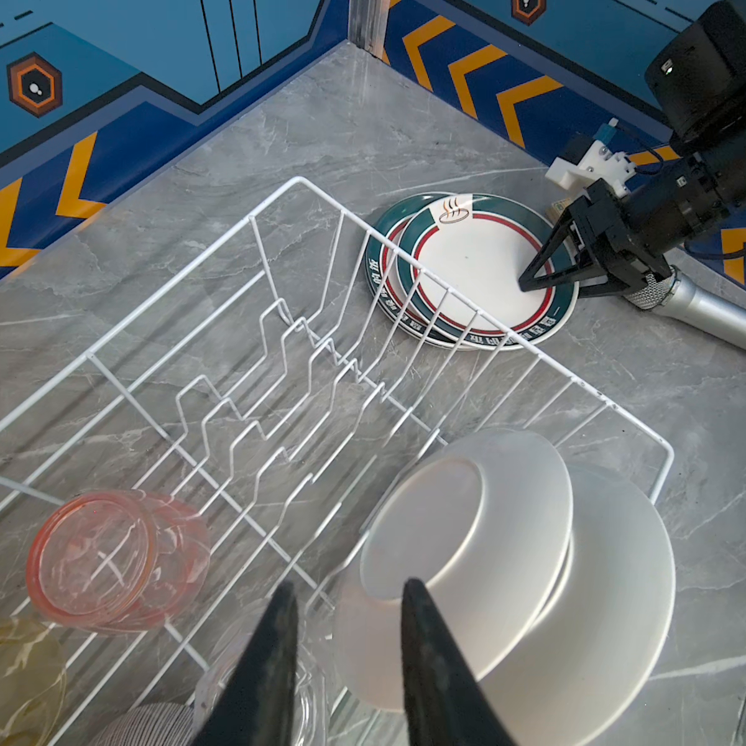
<question>For the gripper to line itself up with the pink tumbler at (119, 552), does it need to move left or right?</question>
<answer>left</answer>
<question>Keeping the plate at (475, 237) where it is, which way must the pink tumbler at (119, 552) be moved to reach it, right or left?</question>
<answer>right</answer>
<question>In the image, does the pink tumbler at (119, 552) appear up or down from the plate at (475, 237)?</question>
<answer>down</answer>
<question>In comparison to the pink tumbler at (119, 552), how is the plate at (475, 237) placed relative to the camera: farther or closer?</question>
<answer>farther</answer>
